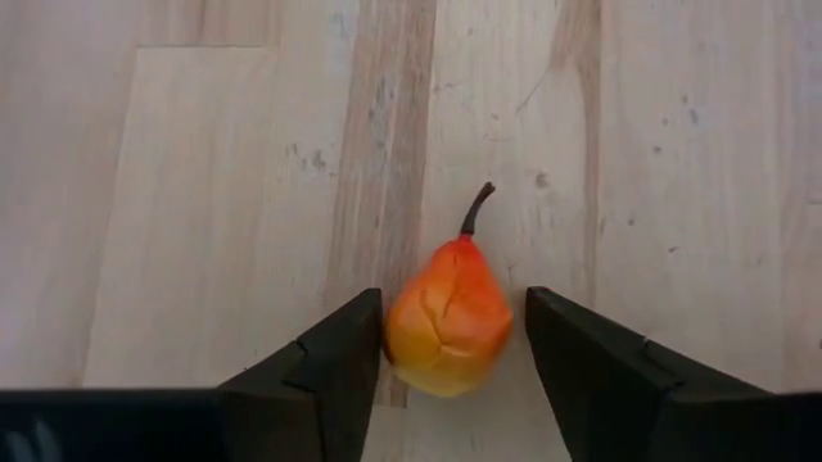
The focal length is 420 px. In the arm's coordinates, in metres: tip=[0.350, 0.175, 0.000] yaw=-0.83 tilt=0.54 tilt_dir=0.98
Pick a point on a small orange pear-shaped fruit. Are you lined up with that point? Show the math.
Small orange pear-shaped fruit: at (447, 320)
Spot straight below the gripper: (452, 303)
Gap right in the image ≈ -0.001 m
Gap up in the image ≈ -0.004 m
Image right, in the arm's axes = (cos(yaw), sin(yaw)) = (cos(-0.83), sin(-0.83)) = (0.675, -0.738)
Image up, in the arm's axes = (-sin(yaw), cos(yaw)) = (0.738, 0.675)
Move = gap right · image right + gap up · image up = -0.001 · (0.675, -0.738) + (-0.004) · (0.738, 0.675) = (-0.004, -0.002) m
New position = tip + move = (0.350, 0.175) + (-0.004, -0.002) = (0.346, 0.173) m
Distance to move = √((-0.004)² + (-0.002)²) = 0.004 m
Lined up (within 0.02 m)? 0.004 < 0.02, so yes
